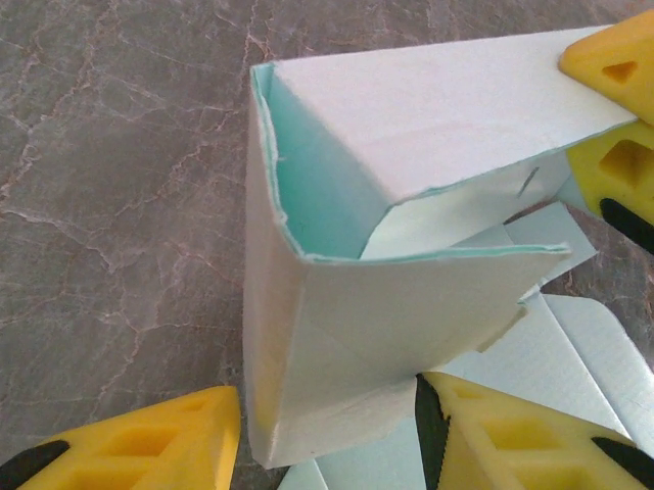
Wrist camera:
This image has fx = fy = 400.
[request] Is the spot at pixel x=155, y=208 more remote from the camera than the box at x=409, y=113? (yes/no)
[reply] yes
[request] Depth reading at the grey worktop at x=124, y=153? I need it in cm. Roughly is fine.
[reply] 16 cm
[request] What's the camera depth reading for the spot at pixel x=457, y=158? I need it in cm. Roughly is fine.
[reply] 7 cm
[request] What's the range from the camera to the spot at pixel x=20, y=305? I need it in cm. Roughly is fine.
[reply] 12 cm
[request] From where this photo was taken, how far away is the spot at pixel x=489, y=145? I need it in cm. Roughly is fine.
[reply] 7 cm
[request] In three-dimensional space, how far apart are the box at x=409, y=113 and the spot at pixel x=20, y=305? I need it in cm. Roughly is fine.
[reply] 13 cm
